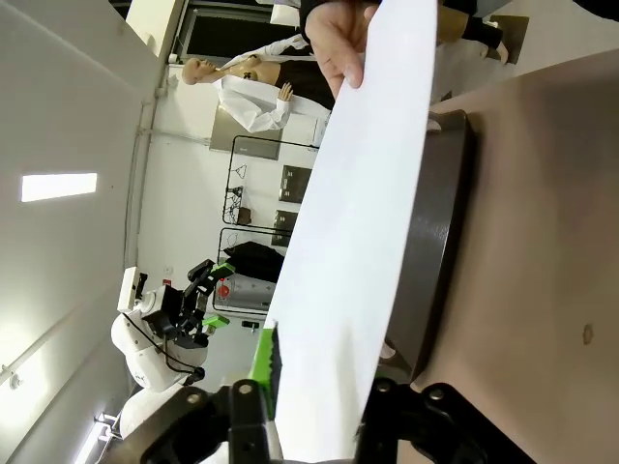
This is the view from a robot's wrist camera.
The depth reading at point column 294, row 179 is 4.2 m.
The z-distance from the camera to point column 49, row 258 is 2.3 m.
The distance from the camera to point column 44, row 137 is 1.9 m.
